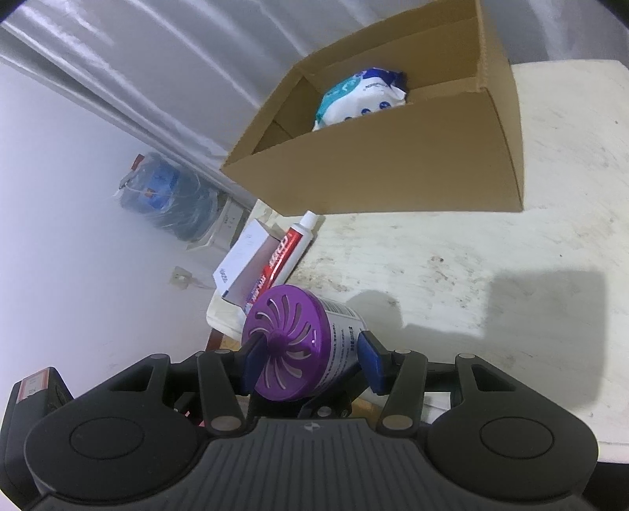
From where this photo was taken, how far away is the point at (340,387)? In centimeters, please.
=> About 12 centimeters
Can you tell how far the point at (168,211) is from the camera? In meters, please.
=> About 0.83 meters
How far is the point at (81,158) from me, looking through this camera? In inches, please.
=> About 26 inches
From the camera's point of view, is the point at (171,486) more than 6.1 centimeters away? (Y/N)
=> N
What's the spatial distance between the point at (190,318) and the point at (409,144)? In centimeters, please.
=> About 108 centimeters
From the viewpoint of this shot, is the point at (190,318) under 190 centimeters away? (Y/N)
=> Y
